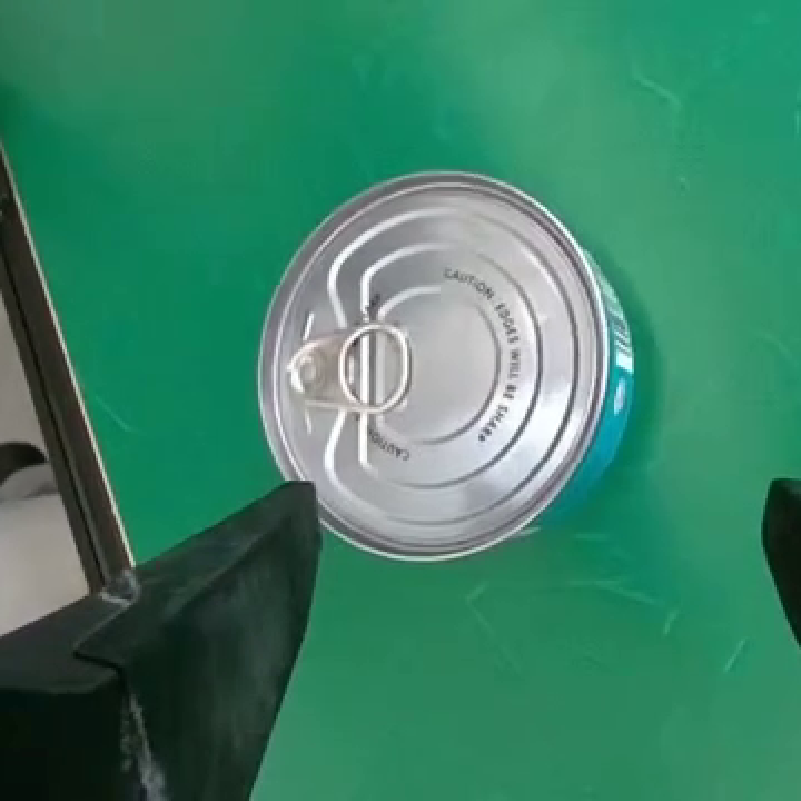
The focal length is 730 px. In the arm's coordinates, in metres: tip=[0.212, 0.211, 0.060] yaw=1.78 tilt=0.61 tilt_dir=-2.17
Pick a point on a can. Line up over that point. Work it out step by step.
Can: at (446, 357)
Spot straight below the gripper: (663, 492)
Gap right in the picture: about -0.042 m
Gap up in the picture: about 0.031 m
Picture right, in the arm's axes = (cos(yaw), sin(yaw)) = (cos(1.78), sin(1.78)) = (-0.208, 0.978)
Picture up, in the arm's axes = (-sin(yaw), cos(yaw)) = (-0.978, -0.208)
Move = gap right * picture right + gap up * picture up = -0.042 * (-0.208, 0.978) + 0.031 * (-0.978, -0.208) = (-0.022, -0.048) m
New position = tip + move = (0.212, 0.211) + (-0.022, -0.048) = (0.190, 0.163) m
Length of the move = sqrt((-0.022)^2 + (-0.048)^2) = 0.053 m
Lined up before the move (within 0.02 m)? 0.053 >= 0.02, so no
